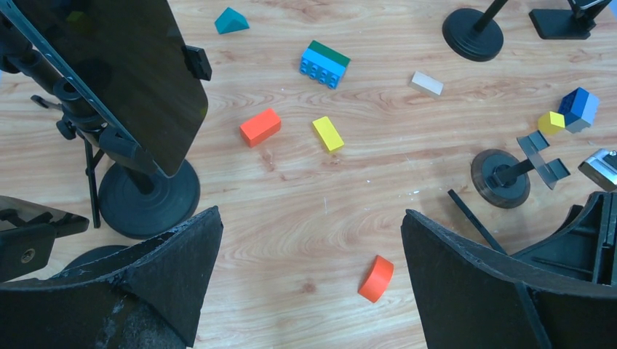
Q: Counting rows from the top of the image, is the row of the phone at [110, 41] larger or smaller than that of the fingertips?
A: smaller
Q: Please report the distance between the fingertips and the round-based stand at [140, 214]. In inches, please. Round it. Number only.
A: 11
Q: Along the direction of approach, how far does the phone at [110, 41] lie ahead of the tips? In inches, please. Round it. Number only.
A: 2
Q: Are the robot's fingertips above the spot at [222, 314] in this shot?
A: yes
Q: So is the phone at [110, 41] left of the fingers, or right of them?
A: left
